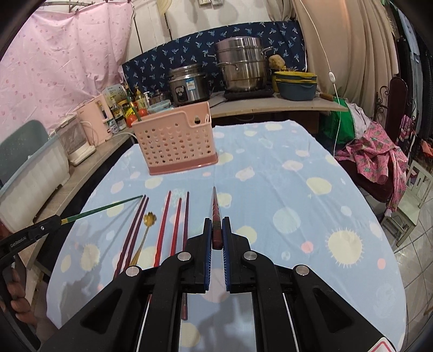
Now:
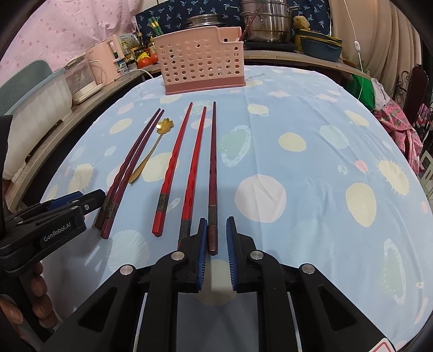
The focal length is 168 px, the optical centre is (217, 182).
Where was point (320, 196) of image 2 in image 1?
hidden
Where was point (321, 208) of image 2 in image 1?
hidden
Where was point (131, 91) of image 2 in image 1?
[121, 160]
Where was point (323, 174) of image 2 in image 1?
hidden
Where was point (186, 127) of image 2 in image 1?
[165, 222]
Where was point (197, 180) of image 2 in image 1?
hidden
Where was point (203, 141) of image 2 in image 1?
[178, 239]
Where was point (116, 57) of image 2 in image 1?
[105, 117]
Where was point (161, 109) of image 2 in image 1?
[146, 196]
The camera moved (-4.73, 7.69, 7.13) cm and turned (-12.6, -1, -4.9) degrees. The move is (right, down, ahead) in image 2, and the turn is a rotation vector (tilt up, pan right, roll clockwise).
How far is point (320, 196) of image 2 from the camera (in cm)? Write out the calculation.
Match in image 1: hidden, so can't triangulate
Depth by eye: about 13.2 cm
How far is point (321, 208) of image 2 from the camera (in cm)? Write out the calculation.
Match in image 1: hidden, so can't triangulate
Depth by eye: about 12.5 cm
